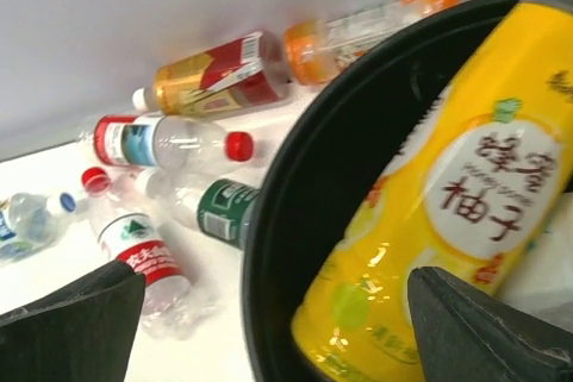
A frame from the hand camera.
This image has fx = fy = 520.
- If the yellow bottle @ (469, 185) slid a bit rightward in the camera's view, would the room between it and the gripper become smaller or larger?
= larger
- Suppose a half-photo thumbnail must include the yellow bottle @ (469, 185). Which half, right or left, should it show?
= right
